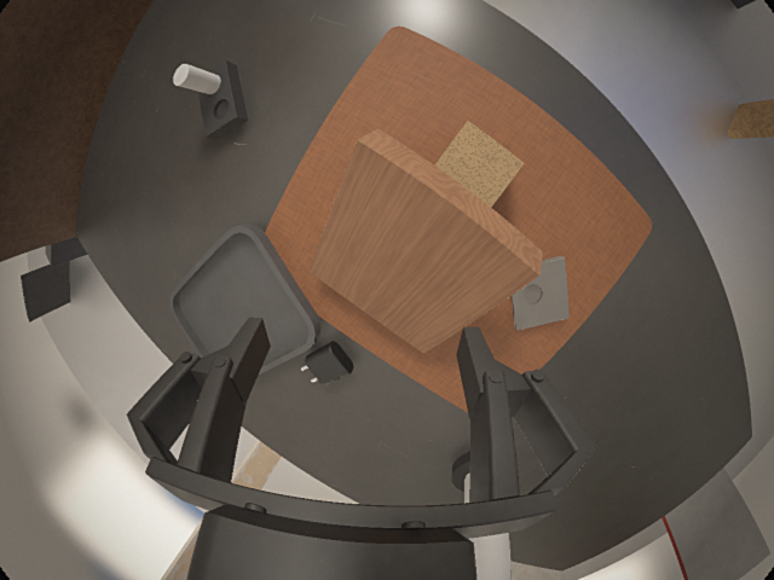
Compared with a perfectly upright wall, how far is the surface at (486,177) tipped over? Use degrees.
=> 90°
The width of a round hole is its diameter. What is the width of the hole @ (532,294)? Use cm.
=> 2.0 cm
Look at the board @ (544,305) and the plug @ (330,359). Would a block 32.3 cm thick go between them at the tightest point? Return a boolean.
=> False
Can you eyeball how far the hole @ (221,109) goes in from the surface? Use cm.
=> 0.6 cm
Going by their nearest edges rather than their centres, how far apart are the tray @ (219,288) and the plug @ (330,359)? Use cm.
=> 0.6 cm
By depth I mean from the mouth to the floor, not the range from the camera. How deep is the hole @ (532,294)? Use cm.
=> 0.4 cm
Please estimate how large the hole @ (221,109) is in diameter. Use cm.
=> 2.3 cm
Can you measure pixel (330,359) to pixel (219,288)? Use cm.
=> 16.8 cm
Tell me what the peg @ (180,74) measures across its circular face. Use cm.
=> 2.3 cm
